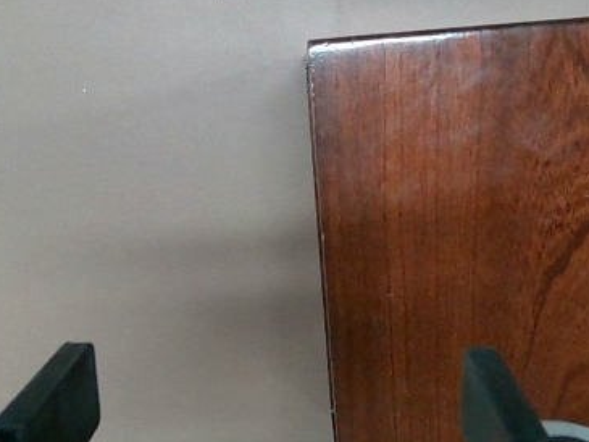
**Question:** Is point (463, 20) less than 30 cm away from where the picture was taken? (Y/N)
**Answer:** N

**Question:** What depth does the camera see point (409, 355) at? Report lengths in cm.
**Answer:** around 38.2 cm

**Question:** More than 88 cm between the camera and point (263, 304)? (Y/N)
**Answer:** N

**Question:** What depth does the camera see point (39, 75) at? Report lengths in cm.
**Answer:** around 54.5 cm

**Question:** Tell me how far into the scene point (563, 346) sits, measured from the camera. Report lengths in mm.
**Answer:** around 382 mm

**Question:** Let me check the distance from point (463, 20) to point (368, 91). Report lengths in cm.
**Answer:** around 24.0 cm

